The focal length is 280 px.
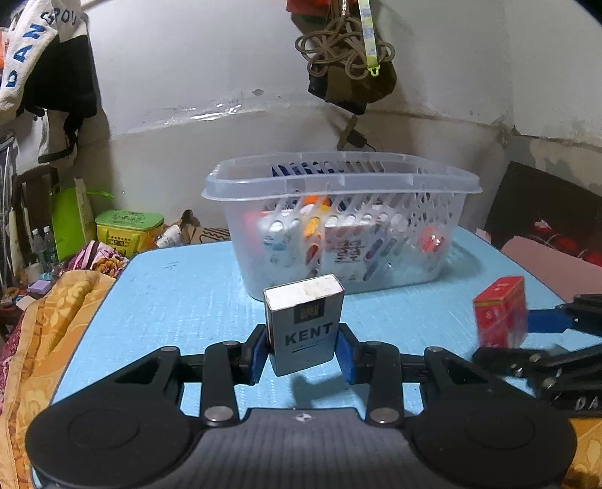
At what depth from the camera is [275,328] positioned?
0.395 ft

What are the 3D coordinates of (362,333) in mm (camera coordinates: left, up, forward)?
(-54, -58, 236)

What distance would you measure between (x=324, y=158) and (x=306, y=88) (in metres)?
0.695

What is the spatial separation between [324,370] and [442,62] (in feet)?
4.075

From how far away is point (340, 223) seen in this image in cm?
24.1

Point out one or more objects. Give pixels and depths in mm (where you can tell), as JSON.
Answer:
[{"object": "blue table", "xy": [181, 301], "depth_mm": 283}, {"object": "red pack", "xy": [500, 312], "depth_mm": 138}, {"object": "green box", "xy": [130, 226], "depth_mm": 880}, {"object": "clear slotted plastic basket", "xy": [339, 181]}, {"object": "grey KENT cigarette pack", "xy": [304, 324], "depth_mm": 125}, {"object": "orange patterned cloth", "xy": [49, 320]}]

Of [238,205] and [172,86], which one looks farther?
[172,86]

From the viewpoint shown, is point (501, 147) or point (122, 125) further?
point (501, 147)

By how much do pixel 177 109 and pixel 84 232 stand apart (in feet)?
1.866

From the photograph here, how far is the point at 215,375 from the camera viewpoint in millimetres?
79

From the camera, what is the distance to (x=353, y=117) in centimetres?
89.2

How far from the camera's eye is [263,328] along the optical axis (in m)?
0.132

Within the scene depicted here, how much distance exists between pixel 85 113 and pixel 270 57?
28.65 inches

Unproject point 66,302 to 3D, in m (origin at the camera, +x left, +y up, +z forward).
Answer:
(0.684, -0.106, 0.598)

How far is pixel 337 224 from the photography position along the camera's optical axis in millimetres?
241

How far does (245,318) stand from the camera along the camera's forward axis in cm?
25.9

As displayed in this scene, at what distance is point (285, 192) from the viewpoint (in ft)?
0.669

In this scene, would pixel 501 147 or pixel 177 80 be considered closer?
pixel 177 80
